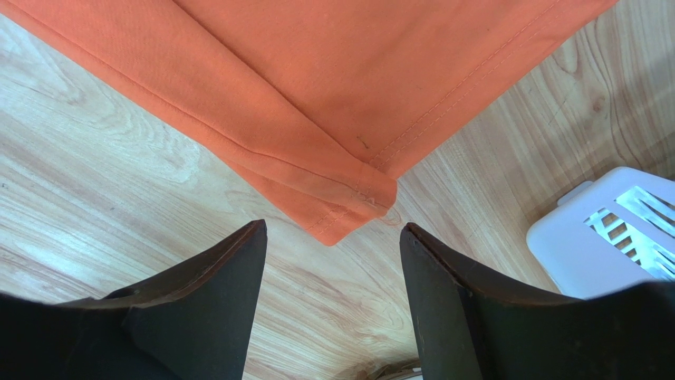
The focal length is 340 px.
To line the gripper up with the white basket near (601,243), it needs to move six inches to the right.
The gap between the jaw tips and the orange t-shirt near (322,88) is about three inches.
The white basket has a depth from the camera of seven inches.
